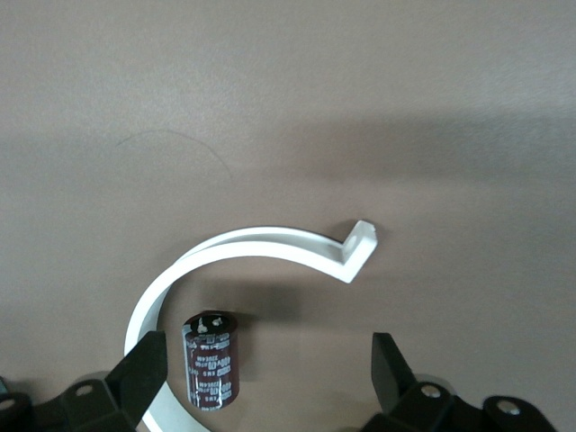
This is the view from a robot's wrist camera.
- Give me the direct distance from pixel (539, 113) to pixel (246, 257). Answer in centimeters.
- I'd say 16.4 cm.
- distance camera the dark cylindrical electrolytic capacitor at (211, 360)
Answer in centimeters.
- Estimated at 18.4 cm.
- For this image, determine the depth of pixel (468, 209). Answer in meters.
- 0.179 m.
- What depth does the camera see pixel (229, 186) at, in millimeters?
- Depth: 188 mm.
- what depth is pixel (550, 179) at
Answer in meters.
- The depth is 0.172 m.
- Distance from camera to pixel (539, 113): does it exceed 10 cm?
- Yes
